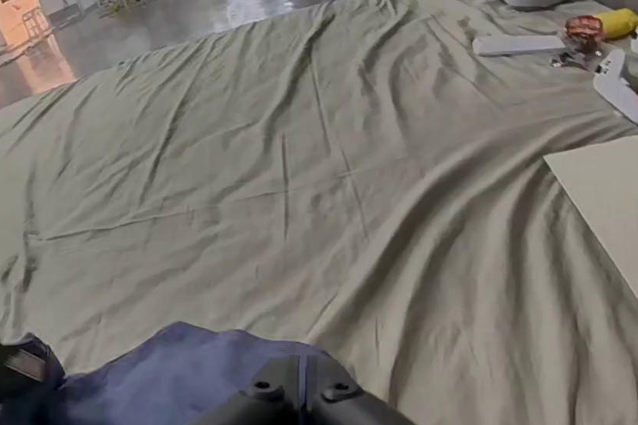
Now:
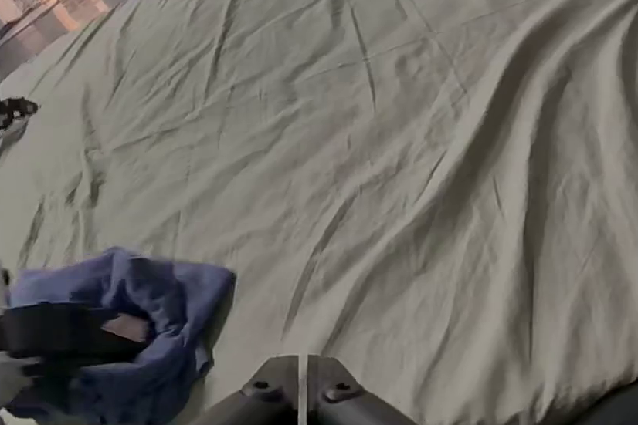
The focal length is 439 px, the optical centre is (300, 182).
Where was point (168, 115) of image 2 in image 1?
[104, 213]
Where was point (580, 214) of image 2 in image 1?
[447, 359]
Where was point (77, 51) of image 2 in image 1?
[31, 122]
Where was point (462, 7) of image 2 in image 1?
[381, 149]
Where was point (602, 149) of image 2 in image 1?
[477, 300]
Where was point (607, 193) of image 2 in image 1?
[475, 341]
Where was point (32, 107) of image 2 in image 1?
out of view
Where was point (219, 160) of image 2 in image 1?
[143, 269]
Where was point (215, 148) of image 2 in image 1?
[141, 256]
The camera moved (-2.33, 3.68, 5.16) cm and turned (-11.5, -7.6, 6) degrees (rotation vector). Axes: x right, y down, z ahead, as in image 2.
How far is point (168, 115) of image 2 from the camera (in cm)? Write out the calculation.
Match in image 1: (104, 213)
Lens distortion: too large to triangulate
Depth by eye ~ 54.5 cm
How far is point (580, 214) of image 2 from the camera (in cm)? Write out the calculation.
Match in image 1: (447, 359)
Lens distortion: too large to triangulate
Depth by eye ~ 24.9 cm
